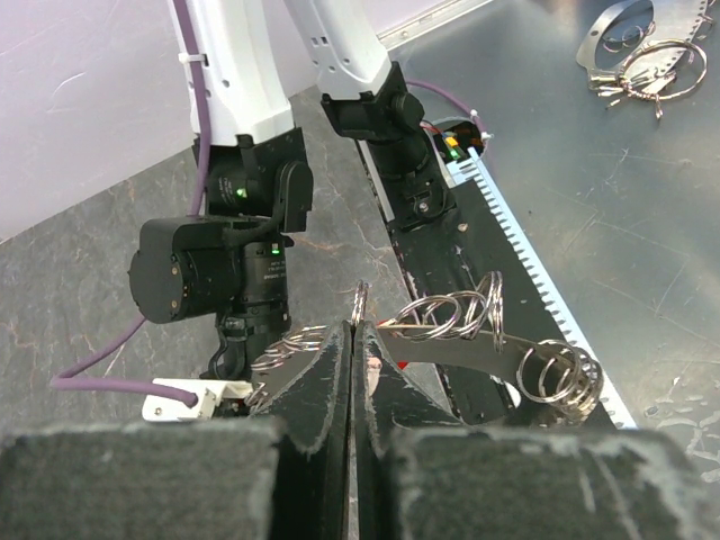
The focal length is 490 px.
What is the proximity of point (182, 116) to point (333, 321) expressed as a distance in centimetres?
50.6

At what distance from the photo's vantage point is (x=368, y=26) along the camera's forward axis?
446mm

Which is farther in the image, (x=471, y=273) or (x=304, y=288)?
(x=304, y=288)

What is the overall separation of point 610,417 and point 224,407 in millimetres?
297

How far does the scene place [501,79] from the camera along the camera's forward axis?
25.06 inches

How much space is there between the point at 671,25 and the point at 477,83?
22.5 cm

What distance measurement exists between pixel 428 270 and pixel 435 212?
0.07m

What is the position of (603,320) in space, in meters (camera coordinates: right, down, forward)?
(0.214, 0.044, 0.426)

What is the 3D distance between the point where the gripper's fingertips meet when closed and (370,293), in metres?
0.38

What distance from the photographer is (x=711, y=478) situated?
340 mm

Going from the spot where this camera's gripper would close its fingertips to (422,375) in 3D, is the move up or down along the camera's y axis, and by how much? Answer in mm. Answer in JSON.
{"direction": "down", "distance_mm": 81}

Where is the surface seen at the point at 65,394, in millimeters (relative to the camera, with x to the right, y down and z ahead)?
(-376, 159, 615)

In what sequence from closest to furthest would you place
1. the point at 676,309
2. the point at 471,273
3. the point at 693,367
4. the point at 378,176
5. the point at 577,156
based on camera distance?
the point at 693,367 < the point at 676,309 < the point at 471,273 < the point at 577,156 < the point at 378,176

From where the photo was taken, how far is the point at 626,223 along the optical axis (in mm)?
466

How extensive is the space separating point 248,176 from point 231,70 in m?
0.07

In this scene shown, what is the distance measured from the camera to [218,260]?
0.33 metres

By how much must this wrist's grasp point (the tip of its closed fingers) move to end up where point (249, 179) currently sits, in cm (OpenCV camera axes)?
(-7.8, -8.5, 20.3)

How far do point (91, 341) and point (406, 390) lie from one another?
670 millimetres

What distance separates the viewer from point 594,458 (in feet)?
0.11

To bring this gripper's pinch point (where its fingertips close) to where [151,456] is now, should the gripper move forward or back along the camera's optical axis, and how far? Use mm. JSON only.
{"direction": "back", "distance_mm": 117}

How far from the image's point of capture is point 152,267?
1.033 feet

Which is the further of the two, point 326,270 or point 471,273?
point 326,270

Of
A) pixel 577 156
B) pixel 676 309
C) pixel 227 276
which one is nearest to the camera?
pixel 227 276

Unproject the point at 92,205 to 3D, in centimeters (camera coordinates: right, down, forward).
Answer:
(-46.1, -11.2, 83.4)

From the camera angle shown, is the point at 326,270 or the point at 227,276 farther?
the point at 326,270

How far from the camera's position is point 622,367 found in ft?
1.31

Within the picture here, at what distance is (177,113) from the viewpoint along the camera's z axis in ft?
2.66
